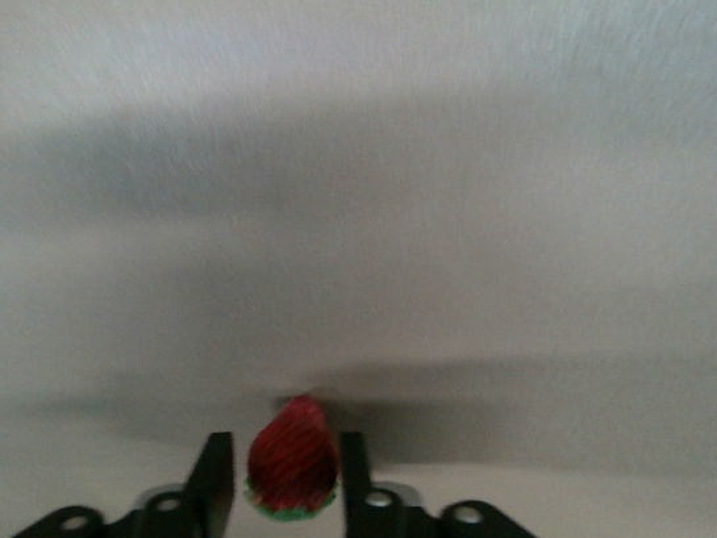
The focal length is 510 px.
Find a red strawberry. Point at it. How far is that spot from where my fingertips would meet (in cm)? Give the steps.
Where the fingertips would meet: pixel (285, 461), depth ≈ 16.4 cm
Red strawberry: pixel (294, 457), depth ≈ 13.9 cm
Ahead = object depth - fingertip depth = 13.9 - 16.4 = -2.5 cm
Right of the fingertips ≈ 0.4 cm
Down from the fingertips ≈ -1.0 cm
Total distance = √(ahead² + right² + down²) = √((-2.5)² + 0.4² + (-1.0)²) = 2.7 cm
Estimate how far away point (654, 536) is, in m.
0.161
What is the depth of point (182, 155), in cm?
15.3
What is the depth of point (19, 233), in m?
0.174
